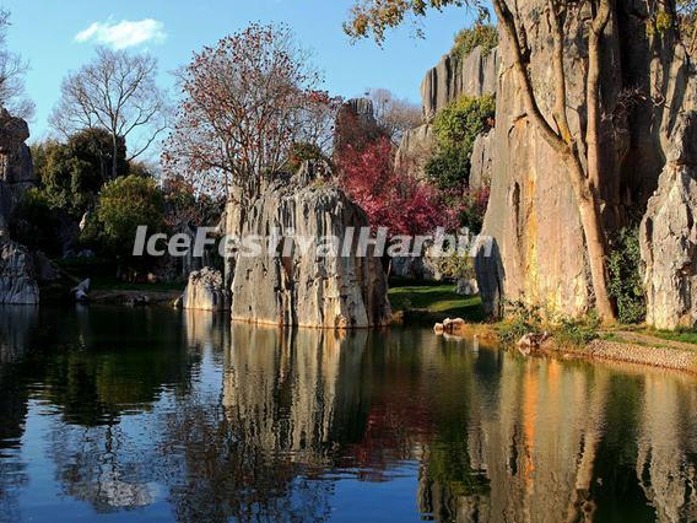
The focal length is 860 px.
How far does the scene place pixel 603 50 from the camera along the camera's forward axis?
86.8 ft

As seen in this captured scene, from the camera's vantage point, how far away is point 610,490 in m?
10.1

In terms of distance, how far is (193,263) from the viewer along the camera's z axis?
4677 cm

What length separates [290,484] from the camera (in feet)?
33.4

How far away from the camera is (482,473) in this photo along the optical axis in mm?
10768

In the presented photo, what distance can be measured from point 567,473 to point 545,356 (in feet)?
40.1

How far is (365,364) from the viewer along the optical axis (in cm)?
2096

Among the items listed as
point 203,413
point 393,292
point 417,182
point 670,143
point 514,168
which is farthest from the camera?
point 417,182

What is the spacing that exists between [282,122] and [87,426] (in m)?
26.9

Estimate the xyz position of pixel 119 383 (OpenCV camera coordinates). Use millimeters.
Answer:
(-4568, 2437, 17140)

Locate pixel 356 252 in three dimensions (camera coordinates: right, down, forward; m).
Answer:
(0.28, -0.33, 30.52)

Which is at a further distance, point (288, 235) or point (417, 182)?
point (417, 182)

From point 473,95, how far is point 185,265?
28263mm

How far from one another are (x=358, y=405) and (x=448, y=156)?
3650 centimetres

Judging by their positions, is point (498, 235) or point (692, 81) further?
point (498, 235)

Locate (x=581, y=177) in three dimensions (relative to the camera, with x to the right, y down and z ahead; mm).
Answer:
(6272, -2275, 23575)

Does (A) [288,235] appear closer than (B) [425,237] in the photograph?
Yes

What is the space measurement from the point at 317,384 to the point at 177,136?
24.1 metres

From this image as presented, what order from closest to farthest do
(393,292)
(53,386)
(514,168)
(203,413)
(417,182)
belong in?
(203,413), (53,386), (514,168), (393,292), (417,182)

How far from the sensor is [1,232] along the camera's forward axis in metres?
40.8

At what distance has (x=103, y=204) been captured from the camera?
4683 centimetres

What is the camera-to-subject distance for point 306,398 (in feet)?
52.2

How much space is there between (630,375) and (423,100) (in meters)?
55.7
